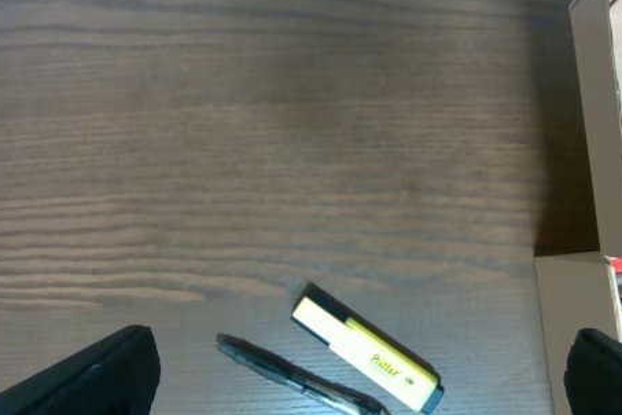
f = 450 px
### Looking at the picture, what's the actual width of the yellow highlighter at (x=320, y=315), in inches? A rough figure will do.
About 1 in, judging by the image.

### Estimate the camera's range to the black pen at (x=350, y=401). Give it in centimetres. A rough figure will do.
Estimated at 31 cm.

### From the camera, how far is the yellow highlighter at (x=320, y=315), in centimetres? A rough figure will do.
It's roughly 30 cm from the lens.

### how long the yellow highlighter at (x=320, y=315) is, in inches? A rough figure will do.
Roughly 5 in at its longest.

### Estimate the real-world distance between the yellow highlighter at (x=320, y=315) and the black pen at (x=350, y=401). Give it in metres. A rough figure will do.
roughly 0.06 m

